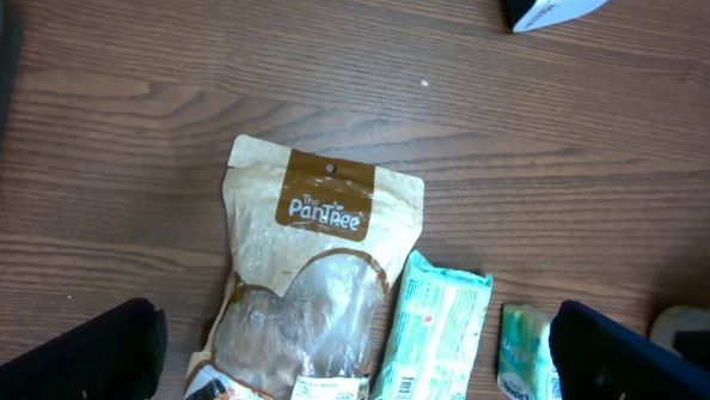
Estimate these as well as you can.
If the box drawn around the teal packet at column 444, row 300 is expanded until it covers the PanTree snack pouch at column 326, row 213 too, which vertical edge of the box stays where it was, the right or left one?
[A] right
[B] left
A
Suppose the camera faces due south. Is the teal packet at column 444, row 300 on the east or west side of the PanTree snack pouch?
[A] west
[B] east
A
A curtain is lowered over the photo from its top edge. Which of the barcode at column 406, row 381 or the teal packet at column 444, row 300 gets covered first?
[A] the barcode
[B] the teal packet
B
